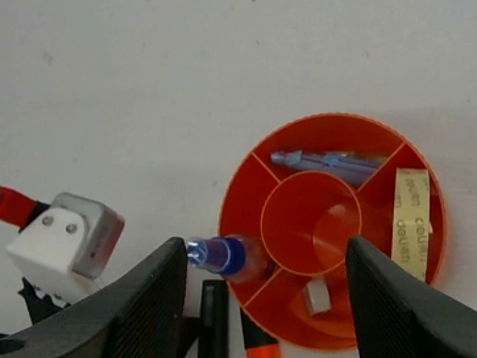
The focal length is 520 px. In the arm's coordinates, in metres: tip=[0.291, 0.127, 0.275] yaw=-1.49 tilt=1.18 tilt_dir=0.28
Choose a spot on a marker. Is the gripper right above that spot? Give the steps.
Marker: pixel (212, 356)
Where the gripper would land: (421, 279)
Gap right in the image ≈ -0.164 m
Gap up in the image ≈ -0.059 m
Image right, in the arm's axes = (cos(yaw), sin(yaw)) = (cos(-1.49), sin(-1.49)) = (0.081, -0.997)
Image up, in the arm's axes = (-sin(yaw), cos(yaw)) = (0.997, 0.081)
Move = gap right · image right + gap up · image up = -0.164 · (0.081, -0.997) + (-0.059) · (0.997, 0.081) = (-0.072, 0.159) m
Goal = tip + move = (0.291, 0.127) + (-0.072, 0.159) = (0.219, 0.286) m
Distance to move = √((-0.072)² + 0.159²) = 0.175 m
Lined up (within 0.02 m)? 0.175 ≥ 0.02, so no
